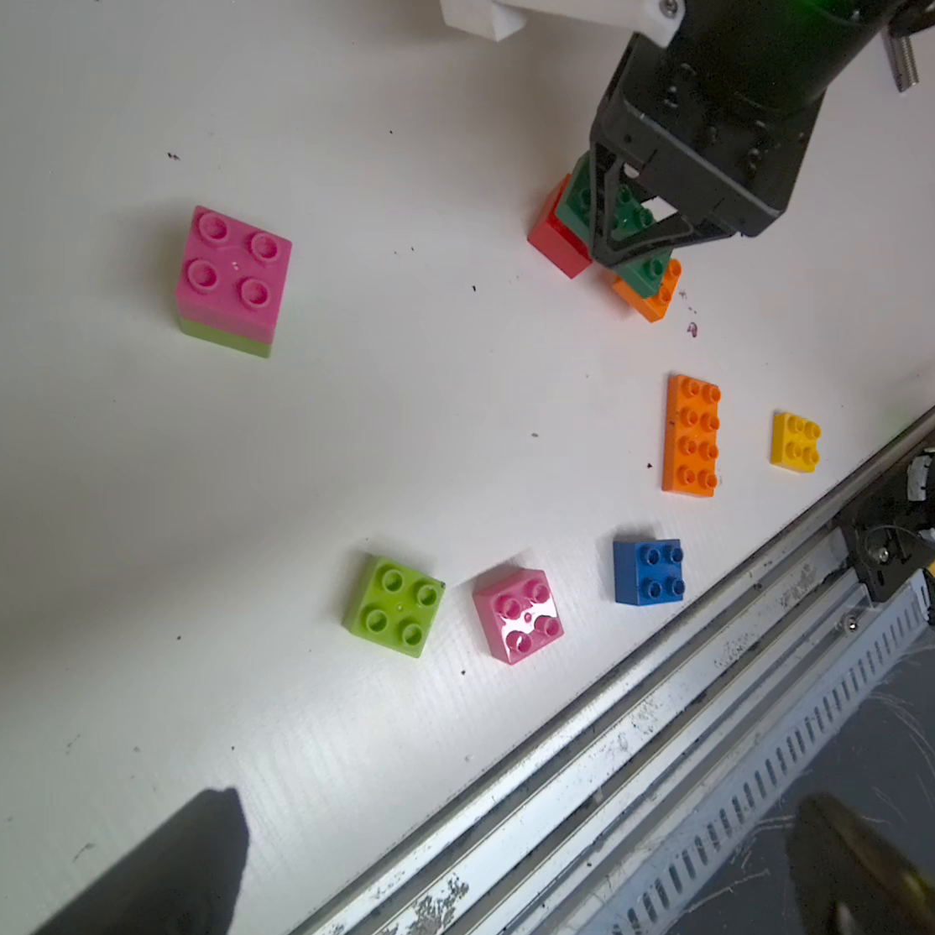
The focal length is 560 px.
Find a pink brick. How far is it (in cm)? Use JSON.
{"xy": [237, 260], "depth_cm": 19.4}
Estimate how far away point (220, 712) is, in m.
0.22
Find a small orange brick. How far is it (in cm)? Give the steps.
Position in the image: (696, 396)
Endpoints: (689, 494), (696, 380)
Span in pixels = √((696 − 689)² + (494 − 380)²) = 114 px
True span ≈ 6.3 cm
Distance = focal length × true span / span in pixels = 560 × 6.3 / 114 = 30.9 cm
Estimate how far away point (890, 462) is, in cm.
41.9
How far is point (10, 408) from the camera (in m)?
0.19
